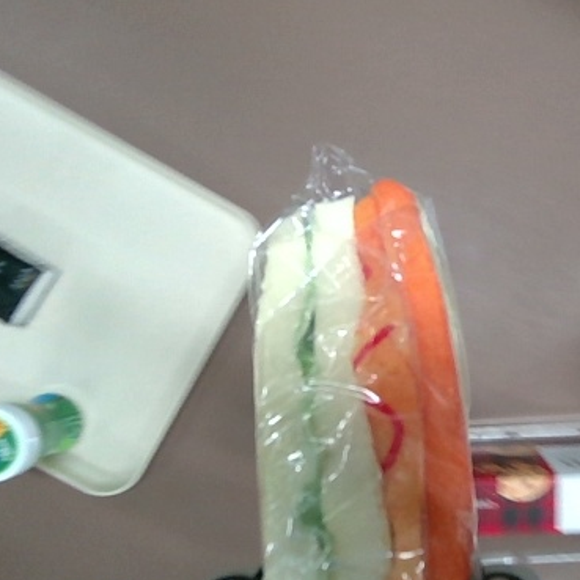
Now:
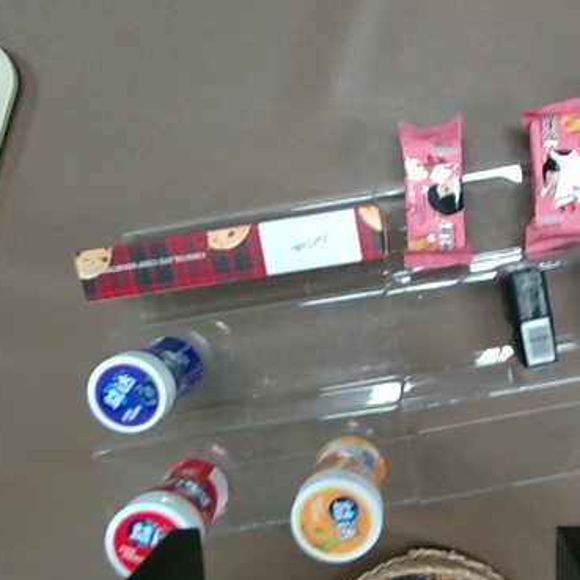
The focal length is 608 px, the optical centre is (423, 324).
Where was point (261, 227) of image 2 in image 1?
[561, 481]
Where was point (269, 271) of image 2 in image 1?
[561, 528]
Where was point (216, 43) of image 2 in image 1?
[477, 243]
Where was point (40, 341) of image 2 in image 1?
[223, 533]
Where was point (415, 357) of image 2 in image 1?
out of view
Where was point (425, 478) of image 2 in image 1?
out of view
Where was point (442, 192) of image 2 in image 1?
out of view
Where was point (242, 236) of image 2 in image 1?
[538, 488]
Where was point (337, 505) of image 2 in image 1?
out of view
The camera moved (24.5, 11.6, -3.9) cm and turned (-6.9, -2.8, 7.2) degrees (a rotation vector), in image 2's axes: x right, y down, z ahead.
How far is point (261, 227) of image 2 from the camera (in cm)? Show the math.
Match in image 1: (561, 481)
Lens distortion: small
With the camera's turn undone = (561, 481) rotated by (6.9, 2.8, -7.2) degrees = (603, 387)
Shift in x = 603 - 261 = 342 px
Pixels from centre = 603 - 423 = 180 px
Depth = (focal length * move right - pixels from centre * move ahead) / shift = (608 * 24.5 - 180 * (-3.9)) / 342 = (14896 - (-702)) / 342 = 15598 / 342 = 45.6 cm
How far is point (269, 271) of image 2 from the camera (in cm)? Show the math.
Match in image 1: (561, 528)
Lens distortion: small
With the camera's turn undone = (561, 528) rotated by (6.9, 2.8, -7.2) degrees = (607, 431)
Shift in x = 607 - 269 = 338 px
Pixels from centre = 607 - 423 = 184 px
Depth = (focal length * move right - pixels from centre * move ahead) / shift = (608 * 24.5 - 184 * (-3.9)) / 338 = (14896 - (-717.6)) / 338 = 15613.6 / 338 = 46.2 cm
